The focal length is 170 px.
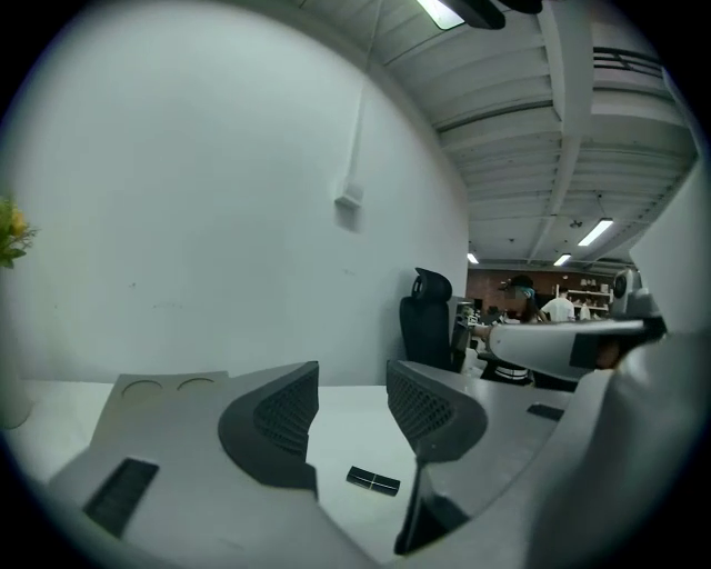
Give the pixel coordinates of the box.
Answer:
(167, 391)

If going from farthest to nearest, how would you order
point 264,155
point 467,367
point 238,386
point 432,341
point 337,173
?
1. point 467,367
2. point 432,341
3. point 337,173
4. point 264,155
5. point 238,386

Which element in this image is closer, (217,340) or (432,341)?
(217,340)

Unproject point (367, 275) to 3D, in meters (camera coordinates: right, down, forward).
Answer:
(0.048, -0.023, 0.642)

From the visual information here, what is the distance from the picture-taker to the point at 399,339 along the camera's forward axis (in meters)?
0.838

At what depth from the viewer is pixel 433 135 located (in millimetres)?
1162

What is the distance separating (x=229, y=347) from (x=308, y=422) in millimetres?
365

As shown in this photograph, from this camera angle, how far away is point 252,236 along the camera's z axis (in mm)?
365

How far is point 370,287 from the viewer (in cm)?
66.0

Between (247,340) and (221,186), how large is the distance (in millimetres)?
379

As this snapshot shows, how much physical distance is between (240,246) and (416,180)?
99.5 centimetres

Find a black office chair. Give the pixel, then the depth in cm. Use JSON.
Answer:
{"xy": [429, 317], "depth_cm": 76.0}

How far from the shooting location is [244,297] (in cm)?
36.1

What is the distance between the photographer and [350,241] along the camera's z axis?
0.577 meters

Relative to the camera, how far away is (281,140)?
37.6cm

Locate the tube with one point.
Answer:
[371, 479]

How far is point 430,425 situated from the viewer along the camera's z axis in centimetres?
6.4

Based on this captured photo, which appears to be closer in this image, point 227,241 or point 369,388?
point 227,241

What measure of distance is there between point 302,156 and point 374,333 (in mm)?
708

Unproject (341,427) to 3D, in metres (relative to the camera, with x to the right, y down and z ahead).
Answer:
(-0.025, 0.281, 0.261)
